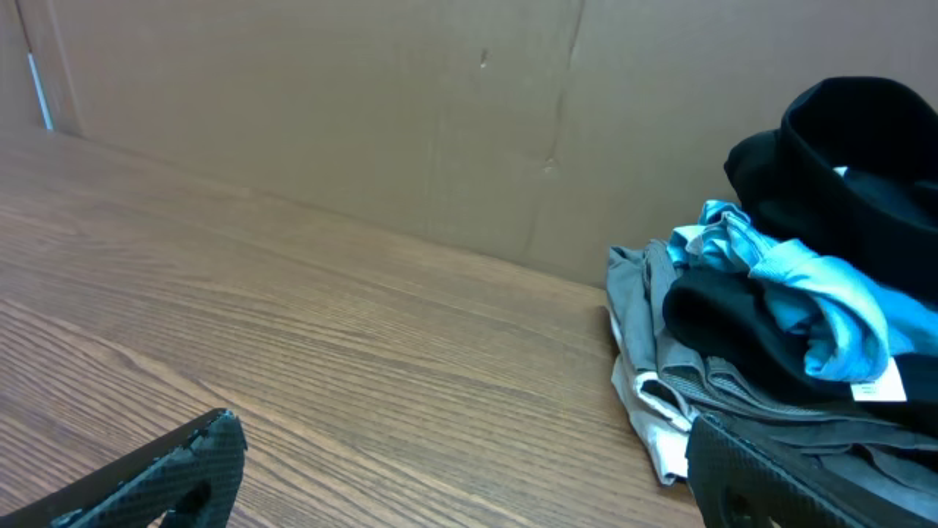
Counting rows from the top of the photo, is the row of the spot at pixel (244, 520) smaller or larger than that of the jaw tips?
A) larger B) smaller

A) larger

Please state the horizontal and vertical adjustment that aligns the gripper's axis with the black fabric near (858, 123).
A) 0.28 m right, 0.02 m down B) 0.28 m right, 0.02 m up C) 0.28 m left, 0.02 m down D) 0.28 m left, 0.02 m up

B) 0.28 m right, 0.02 m up

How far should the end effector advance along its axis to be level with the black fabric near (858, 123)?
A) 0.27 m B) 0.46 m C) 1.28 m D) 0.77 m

A) 0.27 m

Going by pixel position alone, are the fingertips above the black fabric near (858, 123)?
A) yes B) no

B) no

